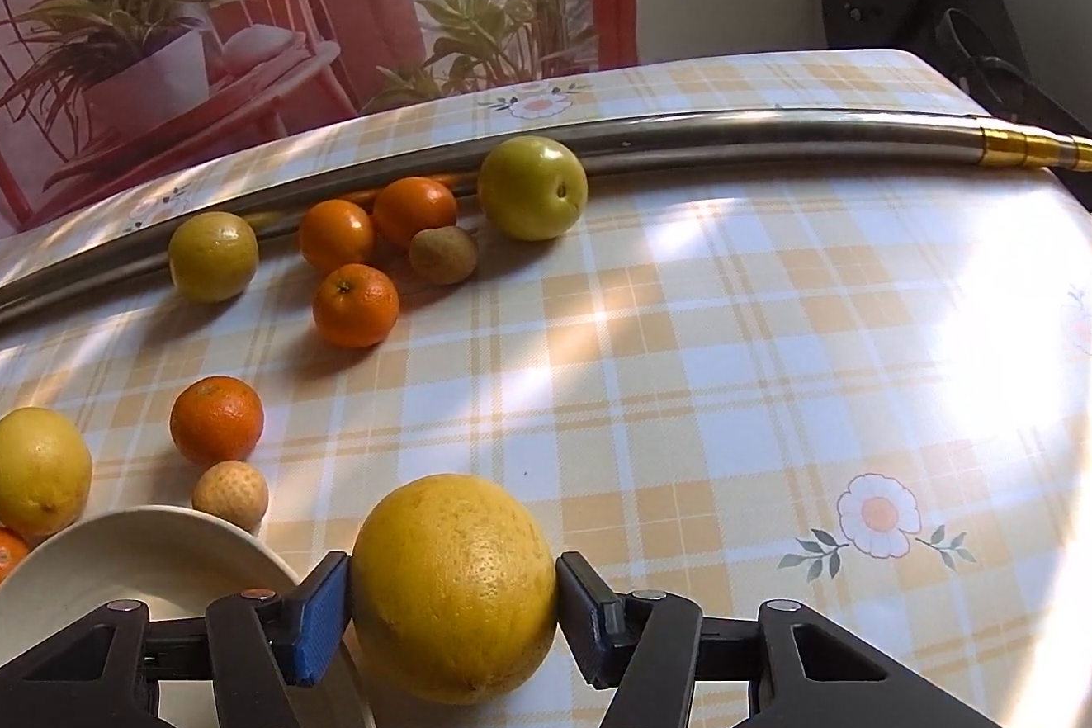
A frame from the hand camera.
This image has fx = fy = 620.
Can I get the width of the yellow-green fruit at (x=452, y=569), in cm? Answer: about 4.4 centimetres
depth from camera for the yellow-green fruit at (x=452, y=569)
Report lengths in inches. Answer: about 4.8 inches
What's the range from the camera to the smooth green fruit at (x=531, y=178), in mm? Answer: about 244 millimetres
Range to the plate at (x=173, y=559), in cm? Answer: about 20.3 centimetres
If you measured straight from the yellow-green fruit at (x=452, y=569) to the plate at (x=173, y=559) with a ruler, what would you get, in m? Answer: about 0.131 metres
